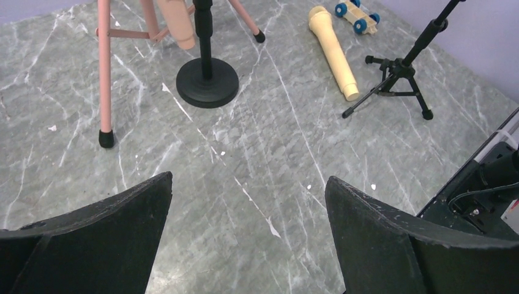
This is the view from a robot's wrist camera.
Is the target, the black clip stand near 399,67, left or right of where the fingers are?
right
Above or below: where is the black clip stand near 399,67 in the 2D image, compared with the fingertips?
above
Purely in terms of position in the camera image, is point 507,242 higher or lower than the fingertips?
lower
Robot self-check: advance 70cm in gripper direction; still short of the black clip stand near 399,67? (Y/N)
N
